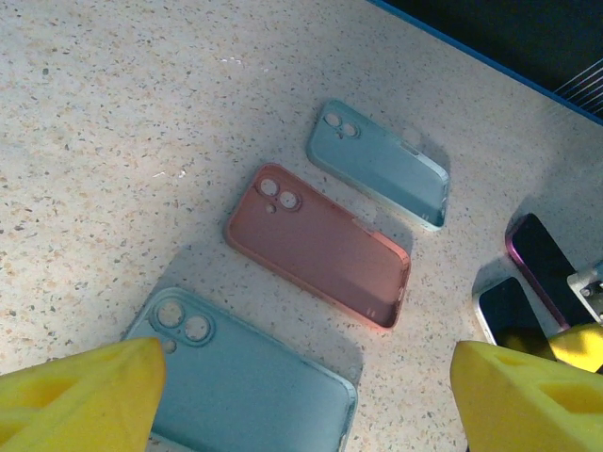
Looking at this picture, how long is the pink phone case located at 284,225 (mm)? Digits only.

150

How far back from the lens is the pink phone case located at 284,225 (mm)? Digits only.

276

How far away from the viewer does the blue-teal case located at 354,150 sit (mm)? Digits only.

335

